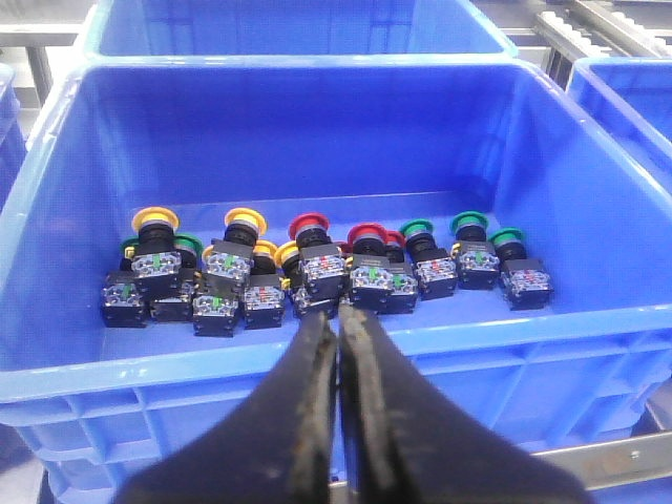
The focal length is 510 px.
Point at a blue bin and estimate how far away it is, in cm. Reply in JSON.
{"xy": [129, 26], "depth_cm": 63.0}
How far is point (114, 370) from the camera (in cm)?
23.2
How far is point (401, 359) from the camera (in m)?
0.09
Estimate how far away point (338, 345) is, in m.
0.12
